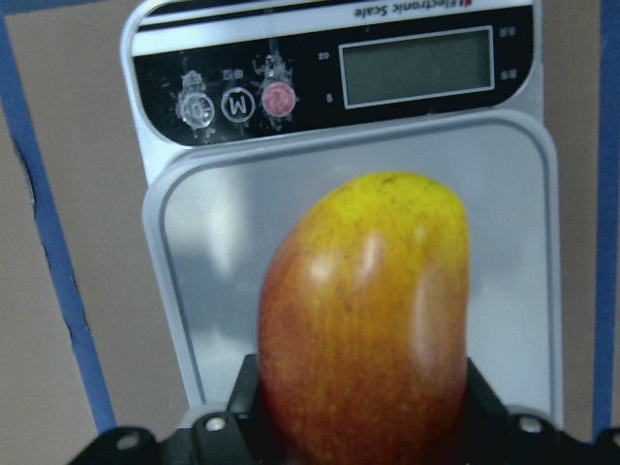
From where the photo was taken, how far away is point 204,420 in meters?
0.11

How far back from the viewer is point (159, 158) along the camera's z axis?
0.18 meters

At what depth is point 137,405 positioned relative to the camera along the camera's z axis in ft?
0.73

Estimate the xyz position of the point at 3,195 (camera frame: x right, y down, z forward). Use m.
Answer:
(-0.134, -0.015, 0.192)

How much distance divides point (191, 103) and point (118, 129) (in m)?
0.04

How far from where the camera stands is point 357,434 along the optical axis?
116 millimetres

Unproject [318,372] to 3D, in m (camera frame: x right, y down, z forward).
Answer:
(0.000, 0.037, 0.117)

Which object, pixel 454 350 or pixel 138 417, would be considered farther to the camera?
pixel 138 417

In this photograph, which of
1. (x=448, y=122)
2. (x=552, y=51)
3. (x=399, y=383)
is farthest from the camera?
(x=552, y=51)

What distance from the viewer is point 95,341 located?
212 millimetres

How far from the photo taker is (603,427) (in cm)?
24.3

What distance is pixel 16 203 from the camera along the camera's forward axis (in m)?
0.19

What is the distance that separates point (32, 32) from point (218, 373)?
0.16m

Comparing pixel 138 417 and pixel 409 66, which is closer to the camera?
pixel 409 66

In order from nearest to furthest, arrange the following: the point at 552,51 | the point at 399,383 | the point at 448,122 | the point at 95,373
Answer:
the point at 399,383 → the point at 448,122 → the point at 552,51 → the point at 95,373

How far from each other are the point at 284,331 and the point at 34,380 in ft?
0.53

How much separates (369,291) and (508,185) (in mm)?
89

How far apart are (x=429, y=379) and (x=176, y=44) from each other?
0.14m

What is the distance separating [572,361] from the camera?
231 millimetres

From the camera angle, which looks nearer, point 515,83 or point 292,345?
point 292,345

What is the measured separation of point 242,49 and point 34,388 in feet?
0.61

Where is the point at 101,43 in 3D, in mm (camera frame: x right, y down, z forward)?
(-86, -75, 179)

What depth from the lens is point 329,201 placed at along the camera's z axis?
0.431 feet
